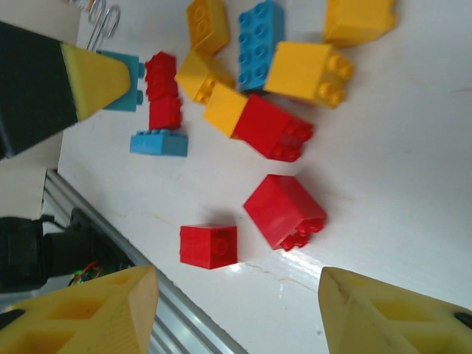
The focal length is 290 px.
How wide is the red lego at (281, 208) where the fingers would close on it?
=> 2 inches.
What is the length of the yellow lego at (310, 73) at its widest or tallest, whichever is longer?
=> 2 inches.
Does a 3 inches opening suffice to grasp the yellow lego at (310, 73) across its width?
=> Yes.
